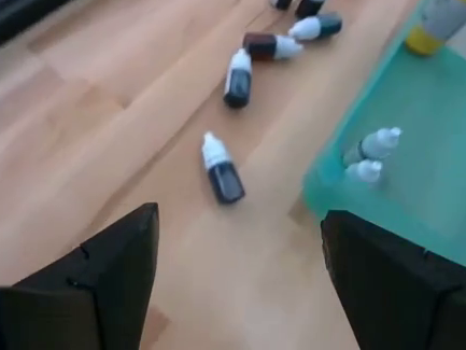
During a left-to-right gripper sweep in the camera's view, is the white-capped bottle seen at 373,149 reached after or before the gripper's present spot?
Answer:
After
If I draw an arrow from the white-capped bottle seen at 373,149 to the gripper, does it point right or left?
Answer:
Left
